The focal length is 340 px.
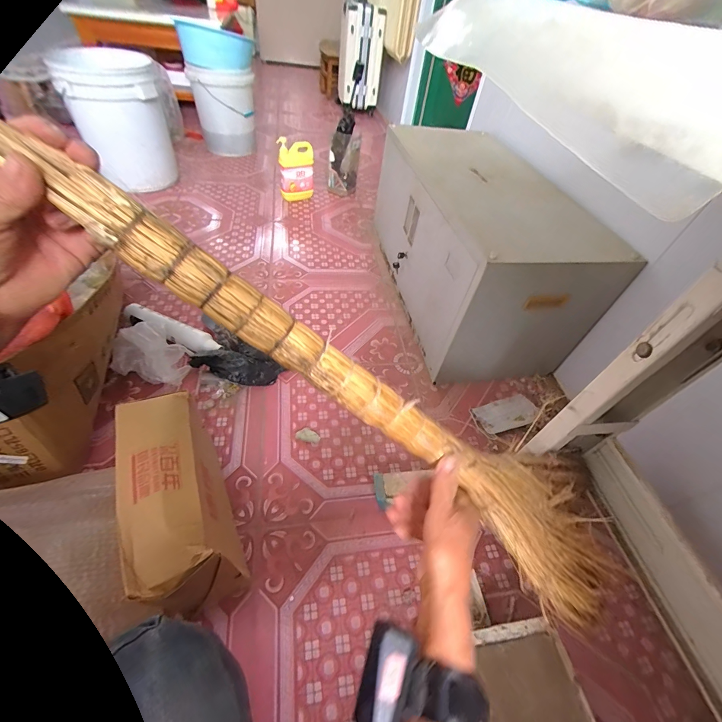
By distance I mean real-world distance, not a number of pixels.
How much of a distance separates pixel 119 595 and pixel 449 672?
1.641 feet

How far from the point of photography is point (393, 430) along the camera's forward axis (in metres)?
0.336

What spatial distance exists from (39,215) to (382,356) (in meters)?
0.803

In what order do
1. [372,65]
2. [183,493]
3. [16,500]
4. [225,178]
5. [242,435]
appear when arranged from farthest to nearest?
[372,65] > [225,178] > [242,435] > [16,500] > [183,493]

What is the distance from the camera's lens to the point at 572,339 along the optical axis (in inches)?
35.04

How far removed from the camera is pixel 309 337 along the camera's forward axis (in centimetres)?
29.2

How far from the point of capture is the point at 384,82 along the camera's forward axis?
220.2cm

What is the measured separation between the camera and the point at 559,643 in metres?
0.513

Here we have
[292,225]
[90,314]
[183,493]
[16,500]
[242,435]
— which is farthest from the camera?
[292,225]

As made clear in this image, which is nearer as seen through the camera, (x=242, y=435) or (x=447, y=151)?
(x=242, y=435)

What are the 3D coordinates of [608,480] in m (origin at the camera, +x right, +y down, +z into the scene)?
(0.437, 0.212, 0.596)

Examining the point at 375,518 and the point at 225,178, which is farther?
the point at 225,178

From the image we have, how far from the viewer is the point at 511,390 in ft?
3.106

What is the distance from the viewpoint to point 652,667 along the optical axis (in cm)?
58.8

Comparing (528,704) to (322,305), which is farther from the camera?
(322,305)

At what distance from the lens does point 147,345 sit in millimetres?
818

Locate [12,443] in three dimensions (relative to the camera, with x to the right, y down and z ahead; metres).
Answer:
(-0.595, 0.141, 0.578)

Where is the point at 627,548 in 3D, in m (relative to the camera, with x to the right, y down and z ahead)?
(0.446, 0.315, 0.567)

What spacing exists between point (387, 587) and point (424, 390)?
0.461 meters

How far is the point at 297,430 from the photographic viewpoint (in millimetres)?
801

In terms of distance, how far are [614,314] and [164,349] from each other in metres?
1.079

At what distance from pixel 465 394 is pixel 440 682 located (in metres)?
0.724

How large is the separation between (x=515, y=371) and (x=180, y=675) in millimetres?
933
